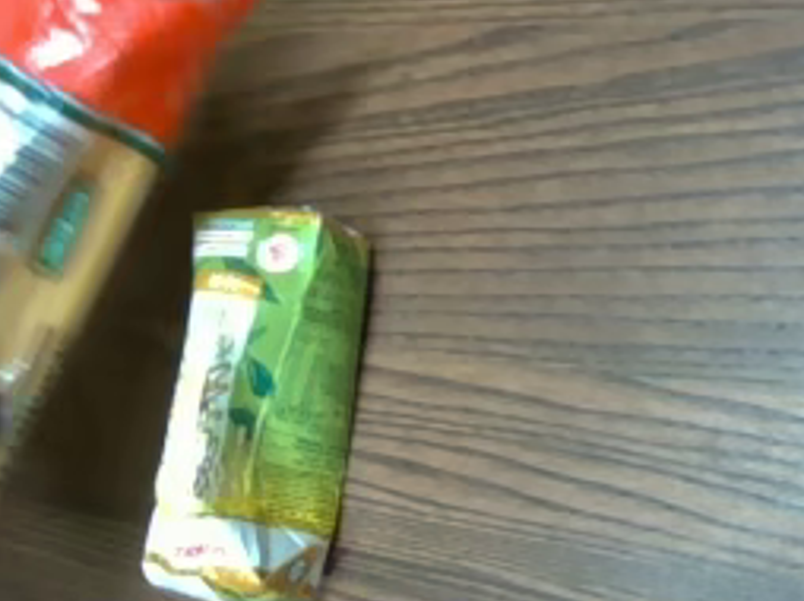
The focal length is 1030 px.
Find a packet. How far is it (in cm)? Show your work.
Location: (254, 466)
Opposite edges: (176, 395), (348, 422)
Size in the image = √((348 - 176)² + (422 - 395)²) = 174 px
Real size ≈ 5.9 cm
Distance = focal length · real size / size in the image = 1030 · 5.9 / 174 = 34.9 cm
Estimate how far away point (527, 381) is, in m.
0.347
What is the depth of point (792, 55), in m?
0.325
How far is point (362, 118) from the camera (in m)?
0.390
